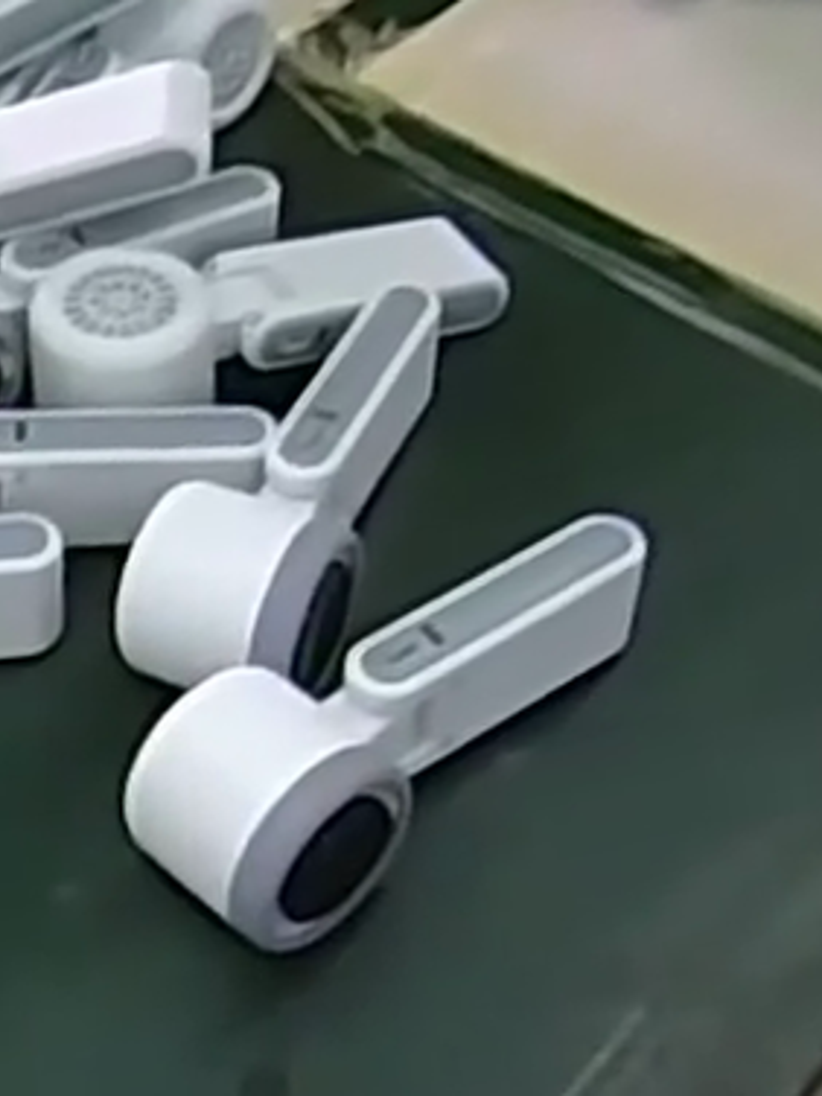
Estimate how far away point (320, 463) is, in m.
0.589
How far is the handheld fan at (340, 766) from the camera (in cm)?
56.7
